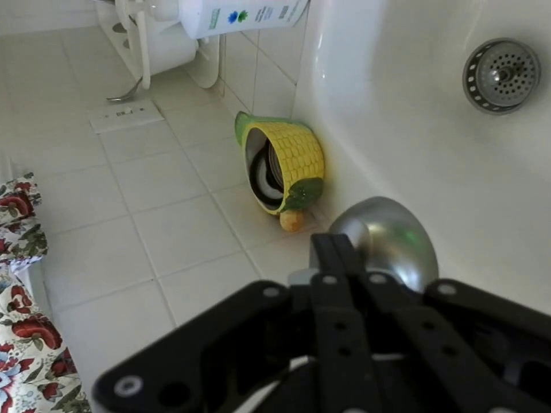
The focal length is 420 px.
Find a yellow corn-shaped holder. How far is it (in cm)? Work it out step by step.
Position in the image: (278, 142)
Endpoints: (271, 118), (301, 224)
Apparent size = sqrt((301 - 271)**2 + (224 - 118)**2) = 110 px
Physical size ~ 13.6 cm
Depth = focal length * physical size / apparent size = 420 * 13.6 / 110 = 51.9 cm
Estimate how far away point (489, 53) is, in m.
0.485
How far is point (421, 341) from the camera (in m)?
0.092
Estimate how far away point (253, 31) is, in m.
0.608
